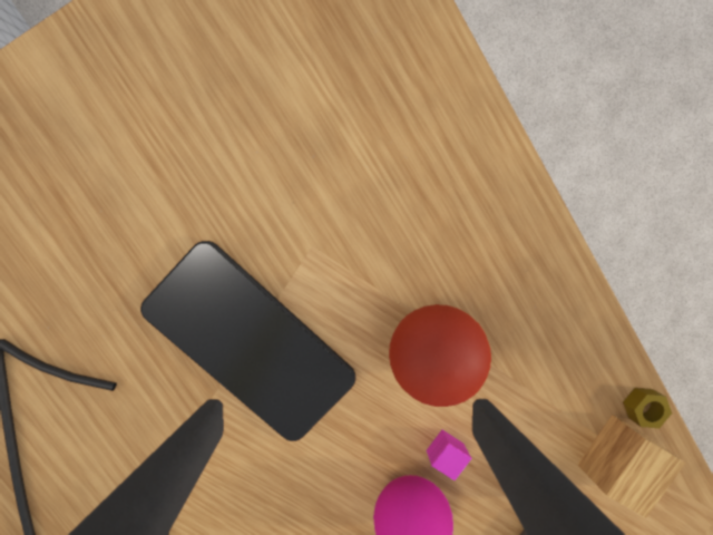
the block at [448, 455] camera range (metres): 0.295
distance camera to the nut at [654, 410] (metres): 0.314
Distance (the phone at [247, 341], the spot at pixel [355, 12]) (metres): 0.239
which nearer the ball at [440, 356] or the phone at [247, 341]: ball
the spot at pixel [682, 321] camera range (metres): 1.052
